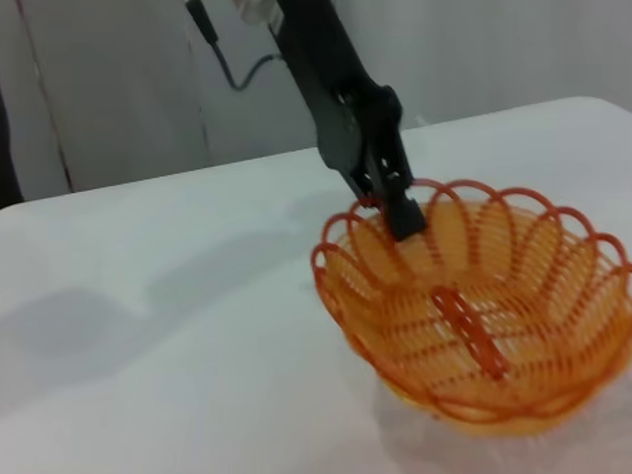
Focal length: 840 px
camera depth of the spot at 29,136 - 77.9 in
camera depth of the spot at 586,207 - 26.4 in
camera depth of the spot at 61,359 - 20.9 in
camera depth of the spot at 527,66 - 43.3 in
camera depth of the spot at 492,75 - 47.8 in
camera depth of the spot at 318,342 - 20.8 in
